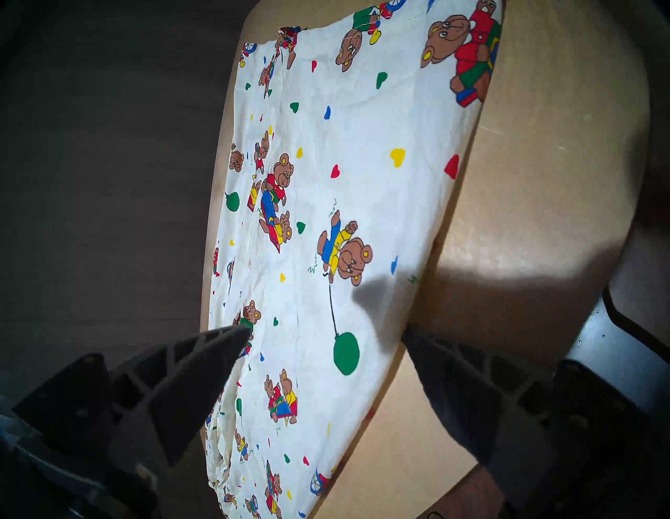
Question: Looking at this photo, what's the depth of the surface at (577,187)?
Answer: 6.6 centimeters

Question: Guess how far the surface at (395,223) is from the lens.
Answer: 12.7 centimeters

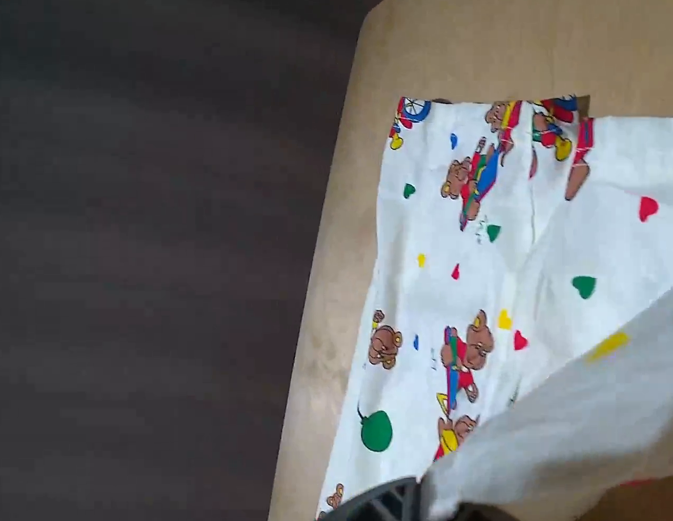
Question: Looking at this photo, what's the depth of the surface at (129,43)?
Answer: 91.7 centimeters

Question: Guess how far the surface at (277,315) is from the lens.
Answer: 106.4 centimeters

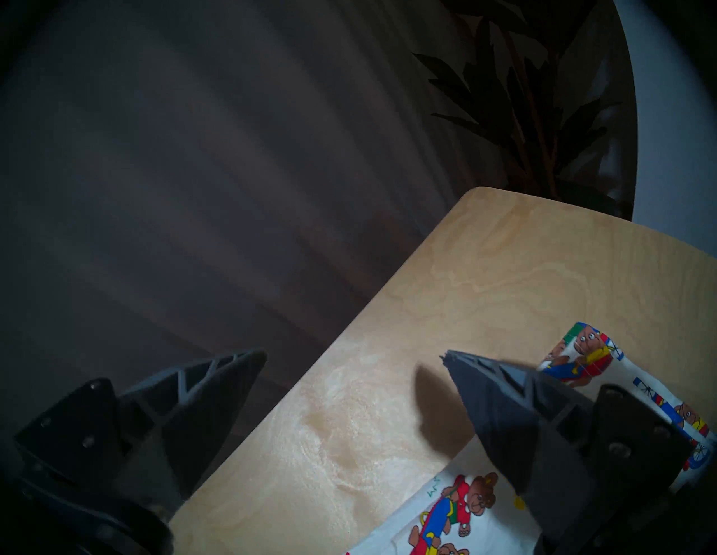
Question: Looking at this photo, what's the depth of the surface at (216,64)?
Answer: 51.6 centimeters

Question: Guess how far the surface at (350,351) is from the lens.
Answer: 28.5 centimeters

